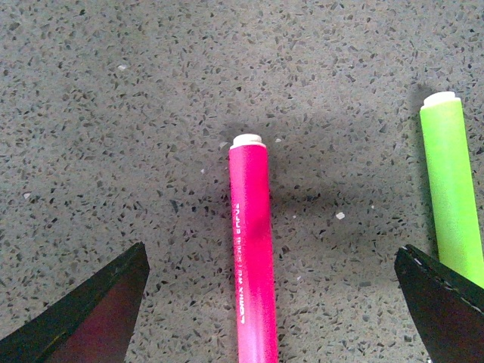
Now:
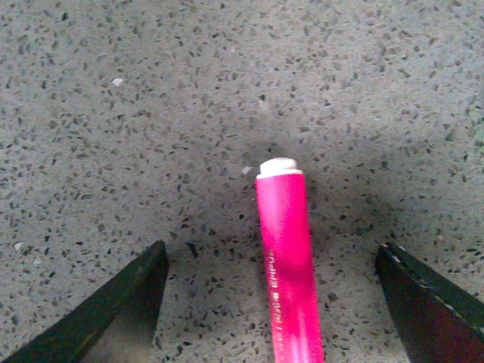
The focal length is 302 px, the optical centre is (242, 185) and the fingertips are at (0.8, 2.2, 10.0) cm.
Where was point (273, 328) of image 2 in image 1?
[236, 272]
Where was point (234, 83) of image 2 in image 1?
[217, 76]
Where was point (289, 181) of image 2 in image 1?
[254, 150]
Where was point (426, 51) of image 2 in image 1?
[368, 63]
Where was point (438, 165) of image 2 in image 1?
[373, 150]
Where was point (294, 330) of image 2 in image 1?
[253, 274]
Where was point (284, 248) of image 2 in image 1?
[248, 205]
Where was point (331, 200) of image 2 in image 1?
[288, 173]
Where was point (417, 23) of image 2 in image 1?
[362, 41]
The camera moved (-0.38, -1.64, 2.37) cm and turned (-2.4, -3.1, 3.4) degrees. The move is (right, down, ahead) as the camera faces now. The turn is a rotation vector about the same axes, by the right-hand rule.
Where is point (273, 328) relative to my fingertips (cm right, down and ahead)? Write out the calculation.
Same point in image 1: (236, 272)
Lens distortion: small
With the camera's turn undone = (236, 272) rotated by (2.4, 3.1, -3.4) degrees = (257, 258)
Disparity in y = 258 - 328 = -70 px
Pixels from centre = 258 - 185 = 73 px
Depth = (focal length × move down - pixels from centre × move ahead) / disparity = (302 × (-1.64) - 73 × 2.37) / (-70) = (-495.28 - 173.01) / (-70) = -668.29 / (-70) = 9.5 cm
Right of the camera = (x - centre x) × depth / focal length = (273 - 242) × 9.5 / 302 = 1.0 cm
Down from the camera = (y - centre y) × depth / focal length = (328 - 185) × 9.5 / 302 = 4.5 cm
Offset = (right, down, depth) - fingertips = (1.0, 4.5, 9.5) - (0.8, 2.2, 10.0) = (0.2, 2.3, -0.5) cm
Would closing now pinch that exact spot? maybe
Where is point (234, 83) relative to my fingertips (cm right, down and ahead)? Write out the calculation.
Same point in image 1: (217, 76)
Lens distortion: small
With the camera's turn undone = (217, 76) rotated by (2.4, 3.1, -3.4) degrees = (226, 63)
Disparity in y = 63 - 83 = -20 px
Pixels from centre = 63 - 185 = -122 px
Depth = (focal length × move down - pixels from centre × move ahead) / disparity = (302 × (-1.64) - (-122) × 2.37) / (-20) = (-495.28 - (-289.14)) / (-20) = -206.14 / (-20) = 10.3 cm
Right of the camera = (x - centre x) × depth / focal length = (234 - 242) × 10.3 / 302 = -0.3 cm
Down from the camera = (y - centre y) × depth / focal length = (83 - 185) × 10.3 / 302 = -3.5 cm
Offset = (right, down, depth) - fingertips = (-0.3, -3.5, 10.3) - (0.8, 2.2, 10.0) = (-1.1, -5.7, 0.3) cm
Would closing now pinch that exact spot? no
